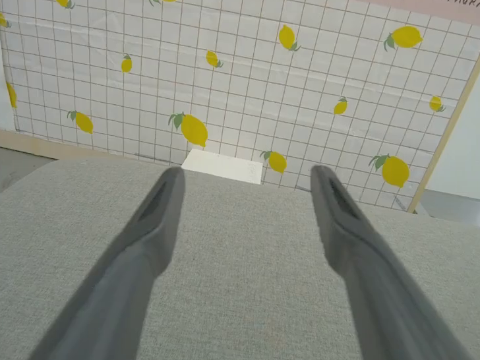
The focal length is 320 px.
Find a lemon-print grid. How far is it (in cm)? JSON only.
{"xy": [263, 100], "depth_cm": 88.9}
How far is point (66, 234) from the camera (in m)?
0.307
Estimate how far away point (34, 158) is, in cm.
107.0
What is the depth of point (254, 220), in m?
0.361
